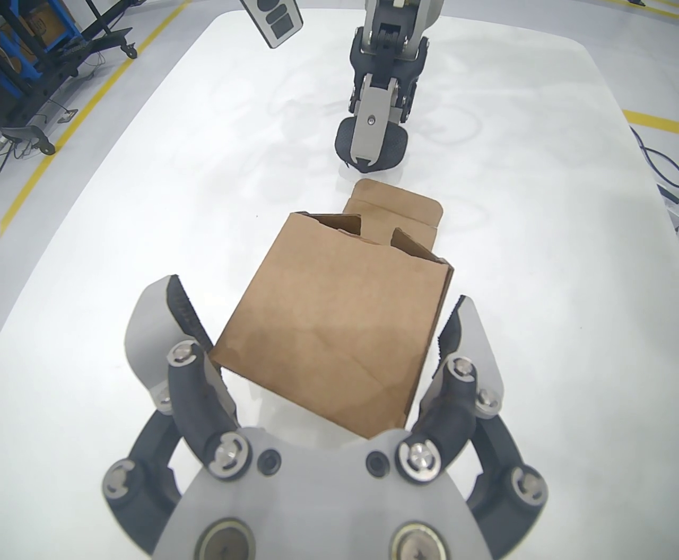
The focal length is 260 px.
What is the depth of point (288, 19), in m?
0.179
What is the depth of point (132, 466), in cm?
6.3
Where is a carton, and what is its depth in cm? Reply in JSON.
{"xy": [340, 317], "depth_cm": 10.3}
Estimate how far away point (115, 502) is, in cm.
5.5
